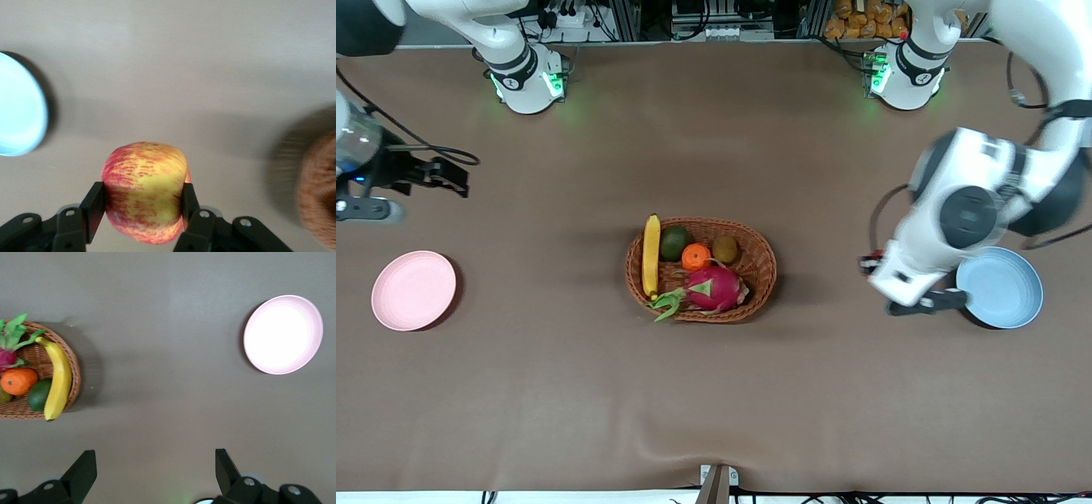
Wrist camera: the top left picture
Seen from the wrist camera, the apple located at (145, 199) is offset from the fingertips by 0.3 cm to the right.
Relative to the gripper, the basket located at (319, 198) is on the right.
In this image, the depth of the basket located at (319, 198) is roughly 35.0 cm.
